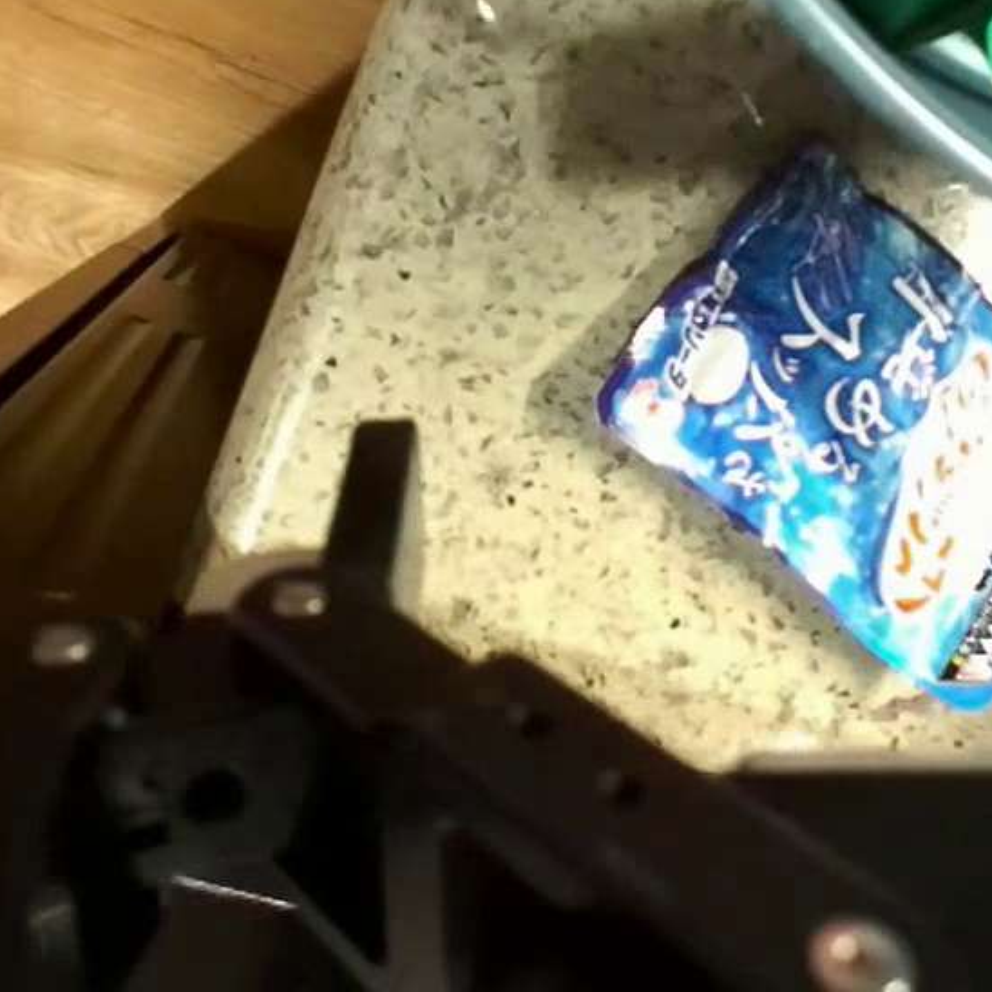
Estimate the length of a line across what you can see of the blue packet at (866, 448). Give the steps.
True span ≈ 7.5 cm
Opposite edges: (782, 555), (984, 299)
Apparent span = √((984 − 782)² + (555 − 299)²) = 326 px
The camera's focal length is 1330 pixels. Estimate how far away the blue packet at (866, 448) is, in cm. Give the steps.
Depth = focal length × true span / apparent span = 1330 × 7.5 / 326 = 30.6 cm
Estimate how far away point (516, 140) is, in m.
0.287
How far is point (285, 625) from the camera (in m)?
0.111
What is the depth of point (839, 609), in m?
0.297
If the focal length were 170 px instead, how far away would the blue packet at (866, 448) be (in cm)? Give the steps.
Depth = focal length × true span / apparent span = 170 × 7.5 / 326 = 3.9 cm
